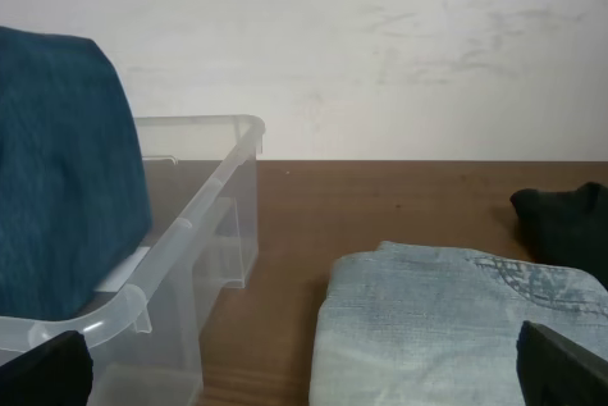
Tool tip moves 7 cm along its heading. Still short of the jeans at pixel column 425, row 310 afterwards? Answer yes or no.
yes
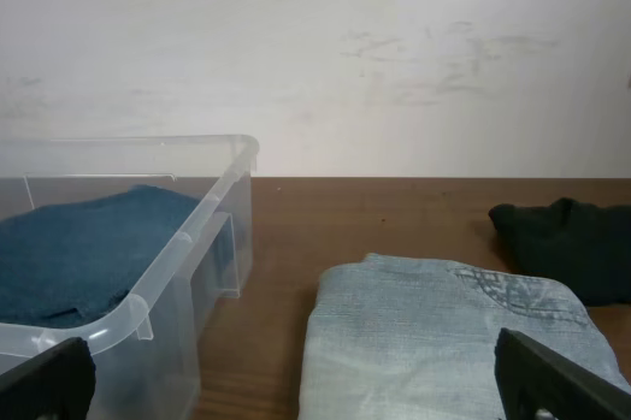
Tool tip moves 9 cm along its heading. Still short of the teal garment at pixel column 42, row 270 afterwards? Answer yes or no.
yes
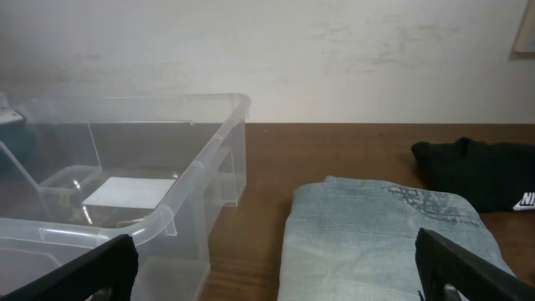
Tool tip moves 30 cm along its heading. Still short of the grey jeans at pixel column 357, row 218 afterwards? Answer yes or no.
no
